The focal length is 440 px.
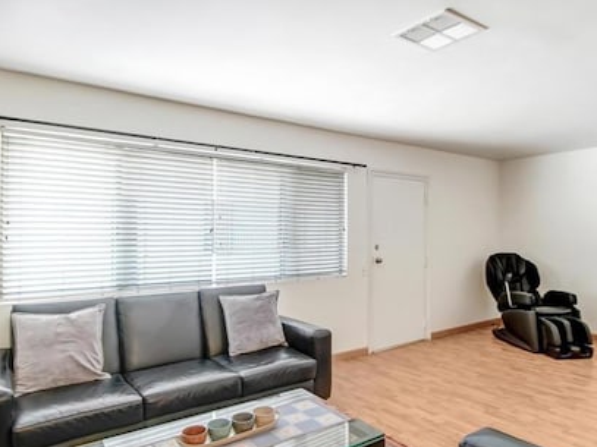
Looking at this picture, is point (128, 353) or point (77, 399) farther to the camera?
point (128, 353)

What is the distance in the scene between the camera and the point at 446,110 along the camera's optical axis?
12.4ft

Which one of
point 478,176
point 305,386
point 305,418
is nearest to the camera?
point 305,418

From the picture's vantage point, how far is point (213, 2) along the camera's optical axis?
2.10 m

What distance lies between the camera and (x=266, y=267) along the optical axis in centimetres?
404

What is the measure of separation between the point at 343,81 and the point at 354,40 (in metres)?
0.64

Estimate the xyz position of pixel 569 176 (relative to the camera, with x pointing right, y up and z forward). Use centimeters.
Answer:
(347, 59, 552)

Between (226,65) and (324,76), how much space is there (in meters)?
0.65

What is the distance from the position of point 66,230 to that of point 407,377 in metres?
3.06

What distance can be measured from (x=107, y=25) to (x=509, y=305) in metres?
5.02

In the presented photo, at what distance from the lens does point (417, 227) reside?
527 cm

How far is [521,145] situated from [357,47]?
3532mm

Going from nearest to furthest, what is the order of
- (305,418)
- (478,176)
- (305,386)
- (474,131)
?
(305,418), (305,386), (474,131), (478,176)

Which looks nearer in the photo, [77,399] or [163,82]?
[77,399]

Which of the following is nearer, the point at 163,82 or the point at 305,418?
the point at 305,418

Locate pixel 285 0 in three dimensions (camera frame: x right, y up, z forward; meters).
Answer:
(-0.06, 1.01, 2.07)

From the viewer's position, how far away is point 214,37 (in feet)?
8.06

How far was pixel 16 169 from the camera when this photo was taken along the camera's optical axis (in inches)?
118

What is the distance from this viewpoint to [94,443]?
194 cm

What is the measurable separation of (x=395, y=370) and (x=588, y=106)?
9.37ft

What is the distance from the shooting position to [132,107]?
3418 millimetres

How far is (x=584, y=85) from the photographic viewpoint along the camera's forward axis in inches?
124

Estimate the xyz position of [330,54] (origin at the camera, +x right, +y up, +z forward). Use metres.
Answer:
(0.20, 0.99, 2.66)
